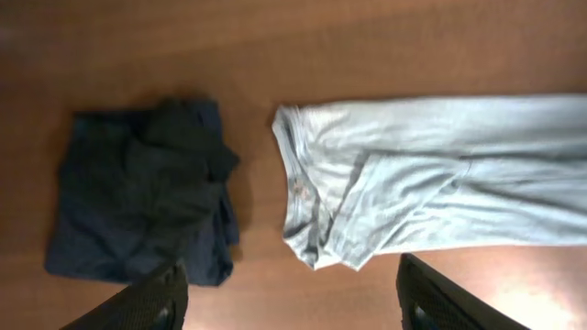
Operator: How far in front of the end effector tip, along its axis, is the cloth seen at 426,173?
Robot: Approximately 0.285 m
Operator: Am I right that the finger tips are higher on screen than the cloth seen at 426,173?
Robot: No
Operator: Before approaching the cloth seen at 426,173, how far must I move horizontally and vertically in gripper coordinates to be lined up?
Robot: 0.178 m right / 0.114 m down
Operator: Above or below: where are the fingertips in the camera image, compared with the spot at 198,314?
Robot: Above
